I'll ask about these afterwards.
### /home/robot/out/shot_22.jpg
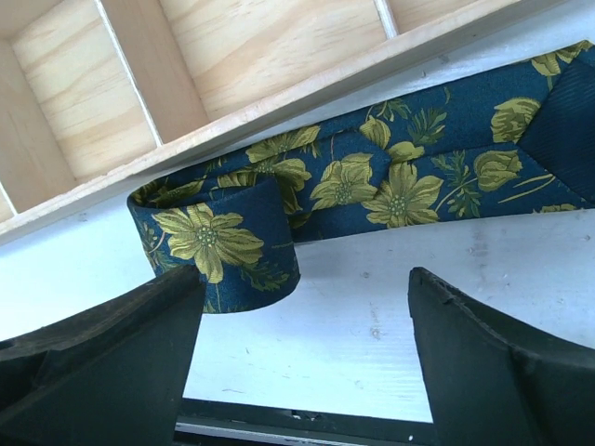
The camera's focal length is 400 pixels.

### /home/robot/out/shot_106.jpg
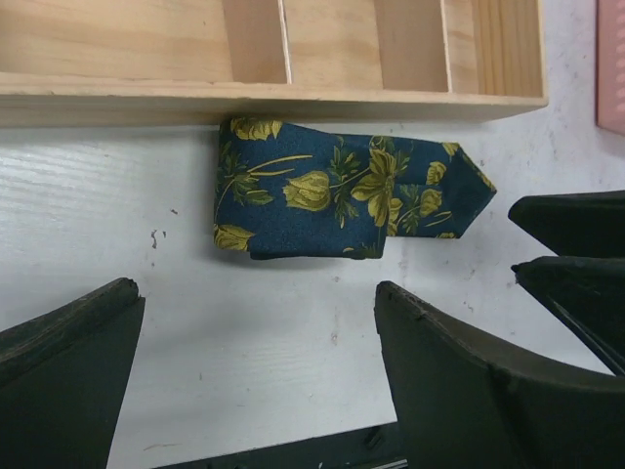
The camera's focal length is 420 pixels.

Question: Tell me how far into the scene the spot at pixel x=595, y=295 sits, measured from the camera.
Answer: Close to 16.4 centimetres.

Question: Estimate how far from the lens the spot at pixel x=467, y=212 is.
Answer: The spot at pixel x=467, y=212 sits about 32.3 centimetres away.

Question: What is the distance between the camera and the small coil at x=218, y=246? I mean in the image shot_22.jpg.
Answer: 16.5 centimetres from the camera.

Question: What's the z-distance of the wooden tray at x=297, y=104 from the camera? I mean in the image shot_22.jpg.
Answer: 17.2 centimetres from the camera.

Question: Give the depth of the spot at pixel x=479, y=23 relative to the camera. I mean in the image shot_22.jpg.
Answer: It's 14.0 centimetres away.

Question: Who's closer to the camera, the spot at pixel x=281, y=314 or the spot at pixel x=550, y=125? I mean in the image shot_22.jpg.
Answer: The spot at pixel x=550, y=125 is nearer.

